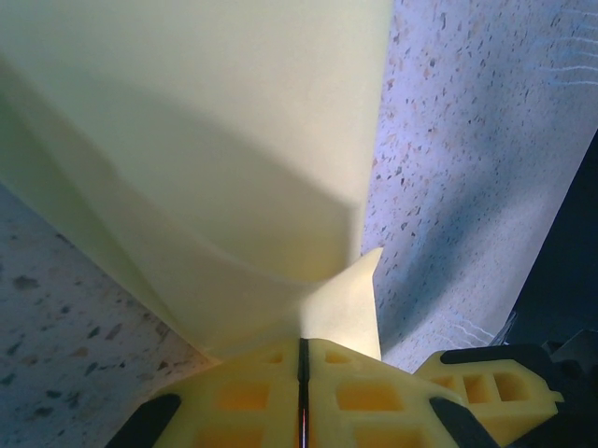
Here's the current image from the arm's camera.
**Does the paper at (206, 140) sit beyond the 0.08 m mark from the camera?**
no

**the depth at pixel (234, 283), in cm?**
7.3 cm

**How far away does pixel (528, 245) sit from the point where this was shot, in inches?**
15.8 in

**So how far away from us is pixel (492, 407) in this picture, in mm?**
124 mm

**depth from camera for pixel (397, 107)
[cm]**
9.8 cm

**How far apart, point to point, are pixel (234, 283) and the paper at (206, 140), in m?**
0.029 m

